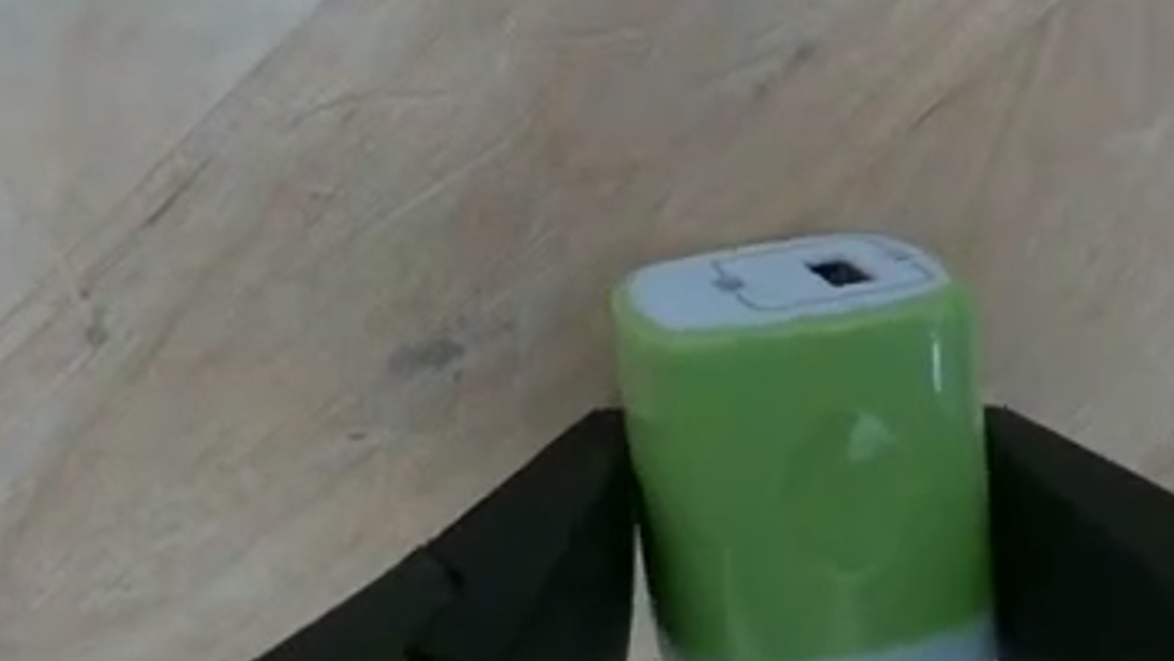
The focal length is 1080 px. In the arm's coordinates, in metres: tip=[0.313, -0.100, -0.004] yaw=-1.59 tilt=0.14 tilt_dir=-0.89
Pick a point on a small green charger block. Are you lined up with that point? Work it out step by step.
Small green charger block: pixel (798, 382)
Spot straight below the gripper: (792, 444)
Gap right in the image ≈ -0.004 m
Gap up in the image ≈ 0.016 m
Image right, in the arm's axes = (cos(yaw), sin(yaw)) = (cos(-1.59), sin(-1.59)) = (-0.019, -1.000)
Image up, in the arm's axes = (-sin(yaw), cos(yaw)) = (1.000, -0.019)
Move = gap right × image right + gap up × image up = -0.004 × (-0.019, -1.000) + 0.016 × (1.000, -0.019) = (0.016, 0.004) m
Goal = tip + move = (0.313, -0.100) + (0.016, 0.004) = (0.329, -0.096) m
Length of the move = √(0.016² + 0.004²) = 0.016 m
Lined up (within 0.02 m)? 0.016 < 0.02, so yes
